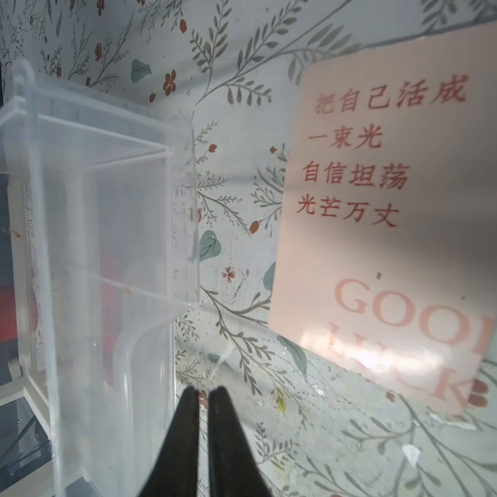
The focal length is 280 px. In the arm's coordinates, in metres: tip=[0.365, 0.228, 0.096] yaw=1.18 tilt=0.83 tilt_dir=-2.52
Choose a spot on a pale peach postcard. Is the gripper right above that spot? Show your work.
Pale peach postcard: at (403, 224)
Going straight down, the gripper lands at: (311, 334)
Offset right in the picture ~ 0.040 m
Offset up in the picture ~ 0.058 m
Picture right, in the arm's axes = (cos(yaw), sin(yaw)) = (cos(1.18), sin(1.18)) = (0.381, 0.925)
Picture up, in the arm's axes = (-sin(yaw), cos(yaw)) = (-0.925, 0.381)
Move = offset right * picture right + offset up * picture up = 0.040 * (0.381, 0.925) + 0.058 * (-0.925, 0.381) = (-0.038, 0.059) m
Target = tip + move = (0.365, 0.228) + (-0.038, 0.059) = (0.327, 0.287) m
Length of the move = sqrt((-0.038)**2 + 0.059**2) = 0.070 m
Lined up (within 0.02 m)? 0.070 >= 0.02, so no
